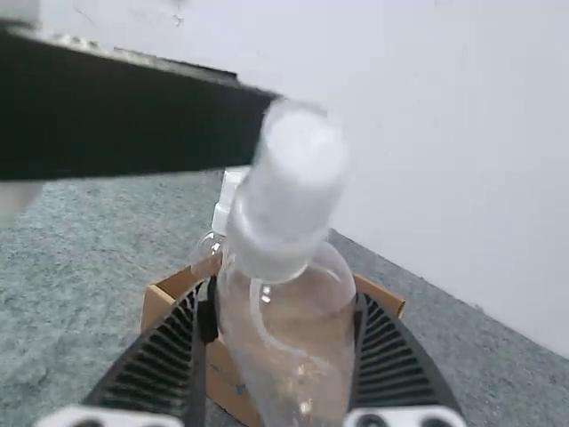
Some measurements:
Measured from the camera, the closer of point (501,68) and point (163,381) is point (163,381).
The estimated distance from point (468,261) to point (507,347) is 4 inches.
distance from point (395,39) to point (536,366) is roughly 15 inches
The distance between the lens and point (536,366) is 16 inches.
